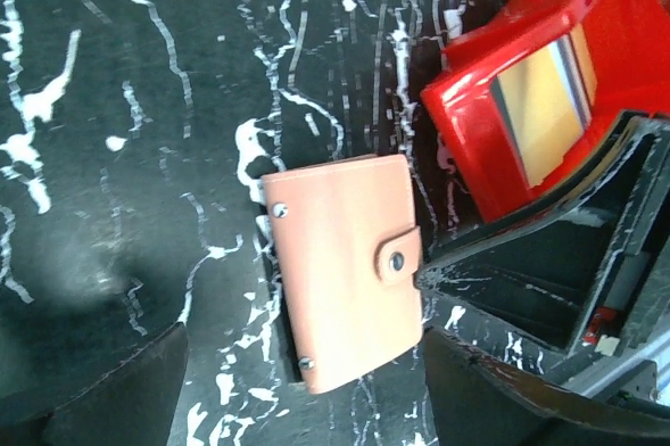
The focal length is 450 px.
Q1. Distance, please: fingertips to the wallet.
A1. around 7 cm

